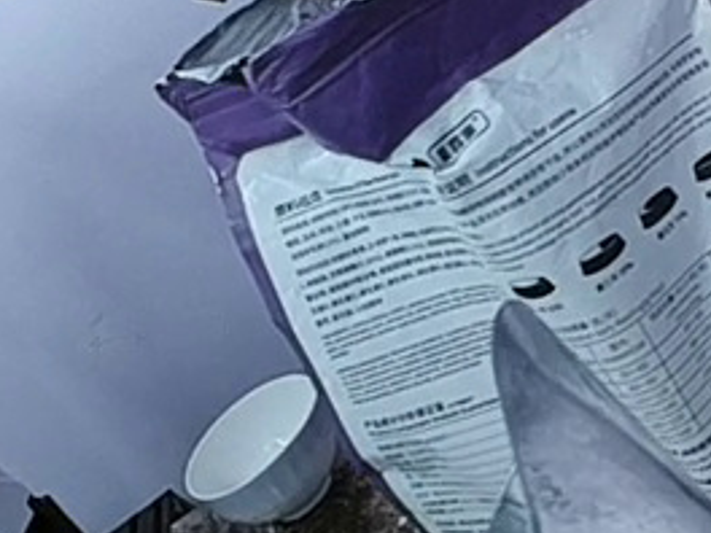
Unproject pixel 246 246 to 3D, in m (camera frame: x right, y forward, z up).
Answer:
(-0.044, 0.369, 0.008)

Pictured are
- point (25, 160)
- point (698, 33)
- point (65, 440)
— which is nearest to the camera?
point (698, 33)

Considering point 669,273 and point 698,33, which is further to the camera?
point 669,273

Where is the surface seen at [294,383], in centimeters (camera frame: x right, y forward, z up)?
(-4.5, 67.7, -8.5)

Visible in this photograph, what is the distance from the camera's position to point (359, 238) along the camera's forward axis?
337 millimetres

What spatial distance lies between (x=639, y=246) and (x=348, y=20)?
0.385 ft

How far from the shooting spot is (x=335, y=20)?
0.883 ft

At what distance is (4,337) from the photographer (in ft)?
2.42

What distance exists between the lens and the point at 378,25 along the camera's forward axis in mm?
268

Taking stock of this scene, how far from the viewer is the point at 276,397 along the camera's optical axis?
26.93 inches

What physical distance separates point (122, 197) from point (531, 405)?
0.65 meters

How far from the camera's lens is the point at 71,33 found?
67.6 cm

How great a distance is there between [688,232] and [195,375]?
0.55 meters

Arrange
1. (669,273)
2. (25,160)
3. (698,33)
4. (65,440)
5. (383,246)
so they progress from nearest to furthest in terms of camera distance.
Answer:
(698,33) < (669,273) < (383,246) < (25,160) < (65,440)

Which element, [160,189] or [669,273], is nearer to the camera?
[669,273]

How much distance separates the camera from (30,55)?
0.67m

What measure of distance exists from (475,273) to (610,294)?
49 mm

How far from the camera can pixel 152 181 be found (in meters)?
0.72

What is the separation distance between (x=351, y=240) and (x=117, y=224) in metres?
0.43

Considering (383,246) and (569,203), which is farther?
(383,246)

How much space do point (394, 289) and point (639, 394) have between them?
9.7 centimetres

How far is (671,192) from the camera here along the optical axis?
28.6 cm

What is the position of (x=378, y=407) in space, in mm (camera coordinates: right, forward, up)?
(9, 369, -57)
